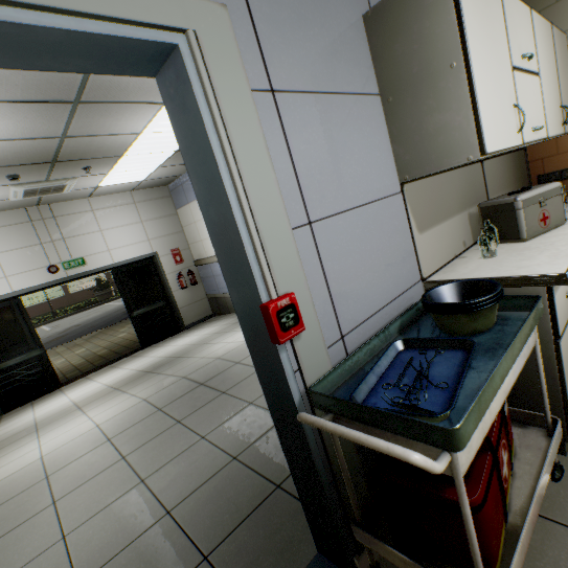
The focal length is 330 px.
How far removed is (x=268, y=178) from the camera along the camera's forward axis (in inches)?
45.7

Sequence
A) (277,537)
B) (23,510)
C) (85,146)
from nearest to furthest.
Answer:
(277,537)
(23,510)
(85,146)

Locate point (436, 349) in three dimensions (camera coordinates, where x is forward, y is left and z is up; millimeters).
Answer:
(1285, -602, -259)

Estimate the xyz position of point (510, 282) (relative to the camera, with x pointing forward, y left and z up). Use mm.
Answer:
(1495, -1050, 5)

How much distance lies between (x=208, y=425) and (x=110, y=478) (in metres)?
0.79

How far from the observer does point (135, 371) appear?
5979 millimetres

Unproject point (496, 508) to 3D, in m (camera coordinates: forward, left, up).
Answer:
(1.04, -0.68, -0.72)

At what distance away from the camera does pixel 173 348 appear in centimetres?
692

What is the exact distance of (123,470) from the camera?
2691mm

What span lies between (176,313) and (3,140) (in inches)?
231

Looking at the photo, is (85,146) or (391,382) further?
(85,146)

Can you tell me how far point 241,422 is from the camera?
283 cm

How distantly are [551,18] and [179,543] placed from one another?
4843 mm

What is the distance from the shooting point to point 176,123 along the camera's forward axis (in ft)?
3.80

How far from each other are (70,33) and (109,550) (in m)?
2.45

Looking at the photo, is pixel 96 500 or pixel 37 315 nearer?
pixel 96 500

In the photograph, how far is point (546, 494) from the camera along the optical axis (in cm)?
145

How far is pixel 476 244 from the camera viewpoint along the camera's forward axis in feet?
7.50

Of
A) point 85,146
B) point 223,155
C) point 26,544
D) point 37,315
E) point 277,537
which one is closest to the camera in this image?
point 223,155

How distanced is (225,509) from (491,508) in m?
1.51

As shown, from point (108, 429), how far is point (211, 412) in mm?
1192

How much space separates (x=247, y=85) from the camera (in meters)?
1.12
